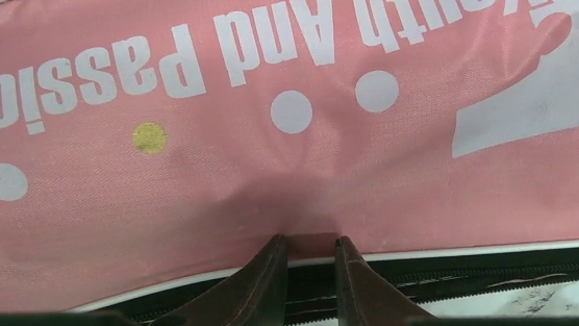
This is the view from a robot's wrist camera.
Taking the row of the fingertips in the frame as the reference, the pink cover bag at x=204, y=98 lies above it.
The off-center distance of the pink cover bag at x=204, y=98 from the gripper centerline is 1.4 in left.
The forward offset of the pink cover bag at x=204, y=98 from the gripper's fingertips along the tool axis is 1.3 in.
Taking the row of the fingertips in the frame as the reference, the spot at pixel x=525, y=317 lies below it.
